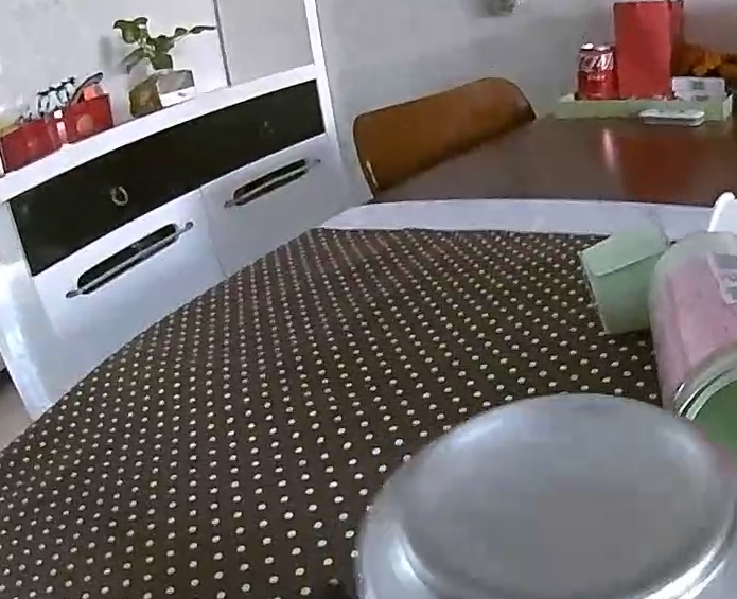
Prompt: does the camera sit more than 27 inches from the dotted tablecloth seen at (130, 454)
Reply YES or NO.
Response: NO

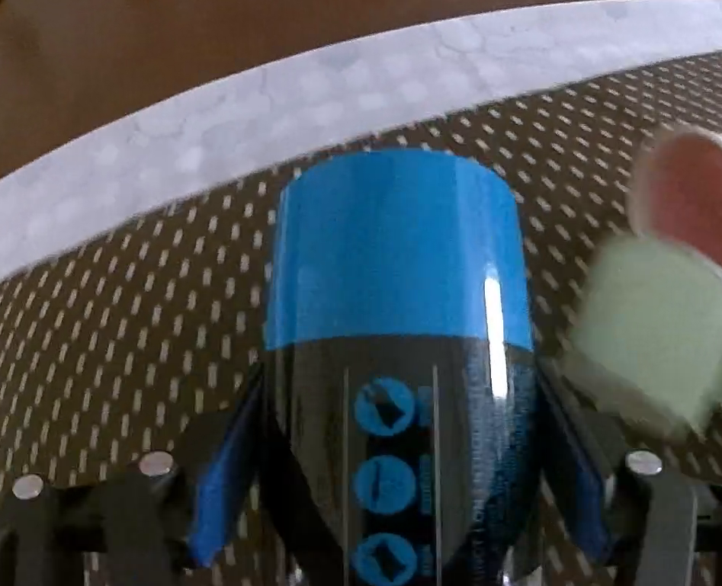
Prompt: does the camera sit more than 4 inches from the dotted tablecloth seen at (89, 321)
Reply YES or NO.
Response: YES

